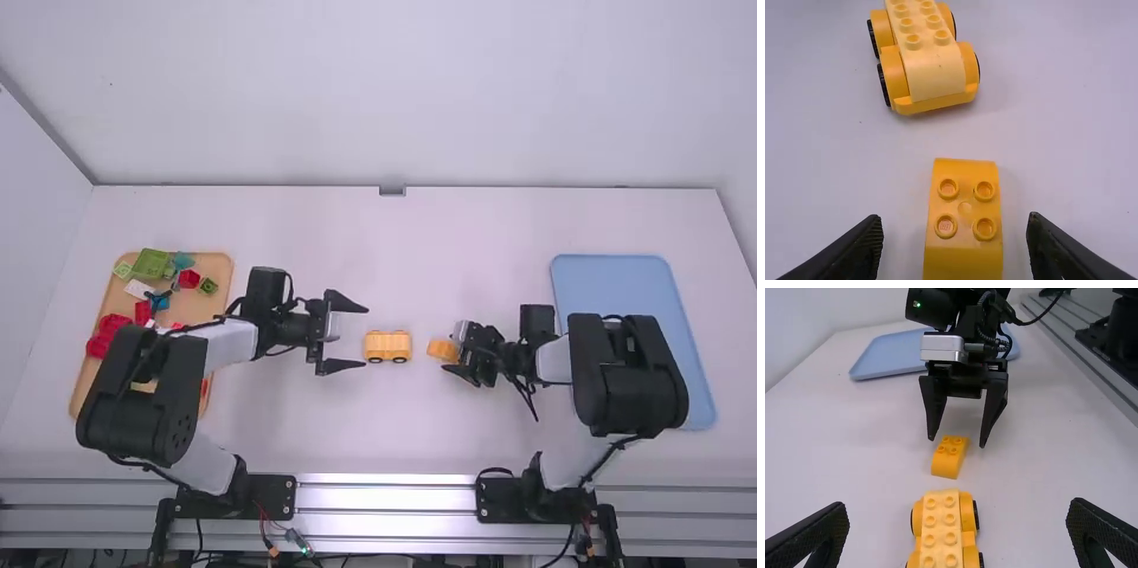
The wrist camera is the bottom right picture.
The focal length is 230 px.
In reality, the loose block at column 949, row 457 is 0.037 metres wide.
